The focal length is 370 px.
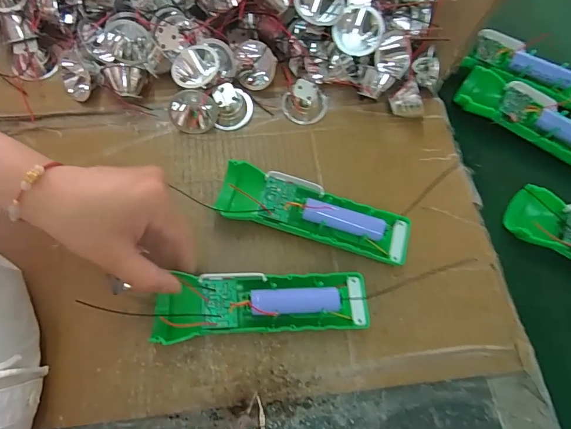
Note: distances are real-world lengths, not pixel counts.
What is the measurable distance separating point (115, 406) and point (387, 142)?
0.32 m

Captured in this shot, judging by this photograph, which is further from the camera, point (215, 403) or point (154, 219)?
point (215, 403)

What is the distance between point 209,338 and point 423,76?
0.30 m

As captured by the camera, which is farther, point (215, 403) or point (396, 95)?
point (396, 95)

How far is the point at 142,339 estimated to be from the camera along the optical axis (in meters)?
0.28

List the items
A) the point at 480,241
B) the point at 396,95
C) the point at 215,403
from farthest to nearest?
the point at 396,95
the point at 480,241
the point at 215,403

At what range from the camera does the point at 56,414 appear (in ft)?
0.85

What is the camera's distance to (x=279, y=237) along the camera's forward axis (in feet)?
1.07

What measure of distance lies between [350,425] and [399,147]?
23.8cm

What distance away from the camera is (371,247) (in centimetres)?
30.3

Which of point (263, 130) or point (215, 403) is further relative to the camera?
point (263, 130)

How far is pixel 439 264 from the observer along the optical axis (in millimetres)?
315

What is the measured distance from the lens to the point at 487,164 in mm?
427

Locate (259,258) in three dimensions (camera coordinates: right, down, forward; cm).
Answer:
(-2.3, 3.7, 31.6)

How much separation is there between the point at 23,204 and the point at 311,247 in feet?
0.69

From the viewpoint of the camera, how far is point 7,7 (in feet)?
1.04

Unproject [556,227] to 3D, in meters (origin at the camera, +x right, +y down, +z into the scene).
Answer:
(0.228, 0.011, 0.331)

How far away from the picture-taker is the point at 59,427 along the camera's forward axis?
0.838ft

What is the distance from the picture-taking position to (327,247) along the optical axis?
0.32 metres

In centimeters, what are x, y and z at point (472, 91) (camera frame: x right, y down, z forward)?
(18.5, -12.3, 38.5)

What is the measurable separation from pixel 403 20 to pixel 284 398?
349 millimetres

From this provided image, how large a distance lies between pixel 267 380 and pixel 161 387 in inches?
3.10

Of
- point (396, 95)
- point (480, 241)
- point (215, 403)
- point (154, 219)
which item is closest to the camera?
point (154, 219)
